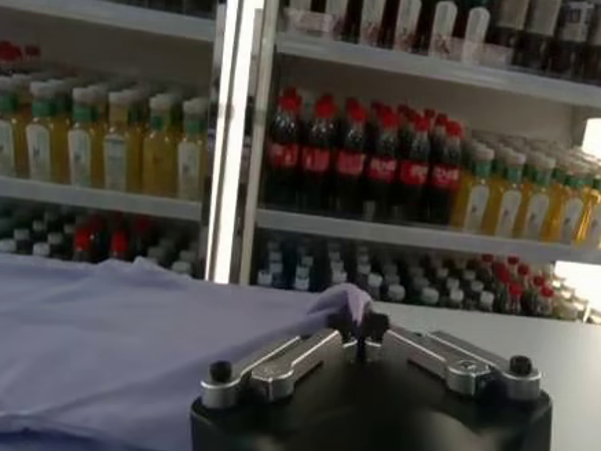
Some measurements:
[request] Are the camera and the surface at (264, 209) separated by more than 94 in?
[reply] nope
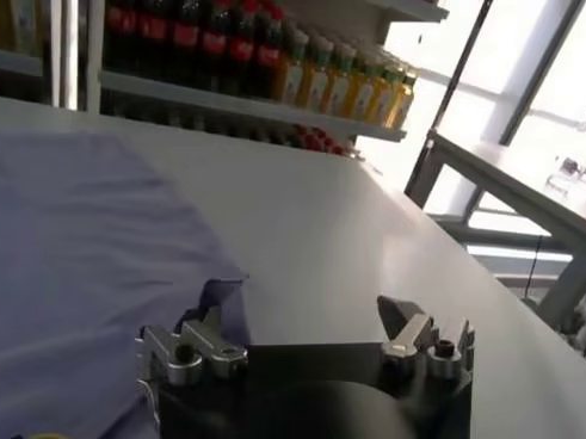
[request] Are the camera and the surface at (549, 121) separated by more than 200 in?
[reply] nope
